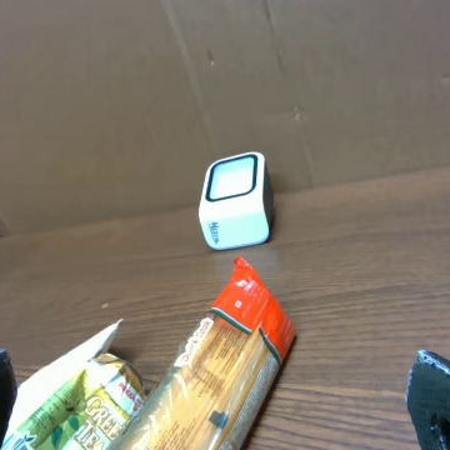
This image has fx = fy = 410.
Question: If I wanted my jaws lined up with the pasta packet @ column 201, row 408, how far would I slide sideways?
Answer: Left by 0.6 cm.

Question: What is the distance that the fingertips are from the green packet @ column 81, row 414?
Answer: Approx. 26.5 cm.

Question: Relative to the claw's center line in the wrist camera, how far up or down is the pasta packet @ column 201, row 408?
Answer: Down by 15.3 cm.

Question: How far forward is the pasta packet @ column 201, row 408, measured from the fingertips along where the gripper points?
Answer: Approx. 12.2 cm.

